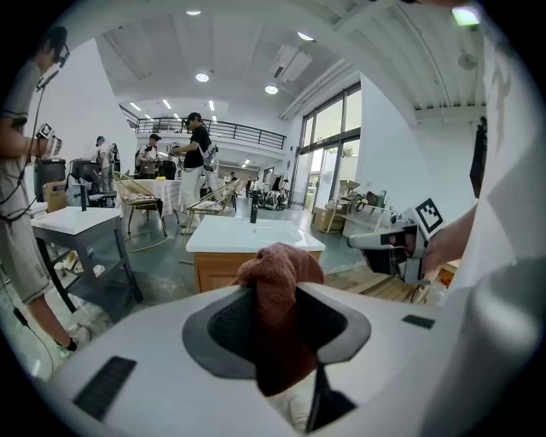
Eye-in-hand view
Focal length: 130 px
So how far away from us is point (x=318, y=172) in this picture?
4.12m

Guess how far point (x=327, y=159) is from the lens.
3.76m

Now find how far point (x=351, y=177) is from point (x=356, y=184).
0.87m

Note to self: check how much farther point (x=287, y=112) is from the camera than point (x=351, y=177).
1.73m

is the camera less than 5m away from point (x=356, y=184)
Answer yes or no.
Yes

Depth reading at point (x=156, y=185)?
1.07m

